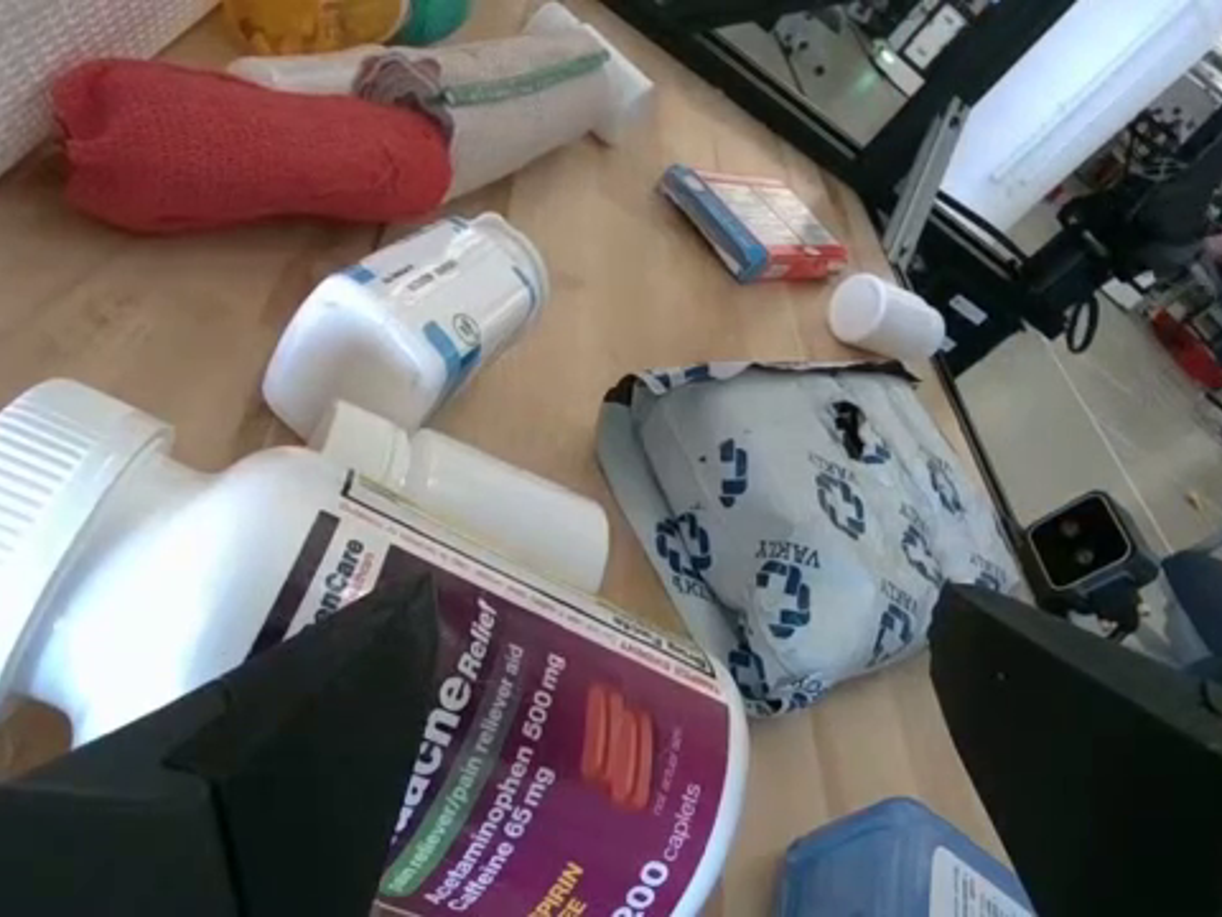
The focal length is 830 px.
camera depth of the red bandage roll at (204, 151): 8.8 inches.
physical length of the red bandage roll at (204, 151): 4.6 inches.
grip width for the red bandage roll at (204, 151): 1.5 inches.
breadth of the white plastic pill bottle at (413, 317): 1.6 inches.
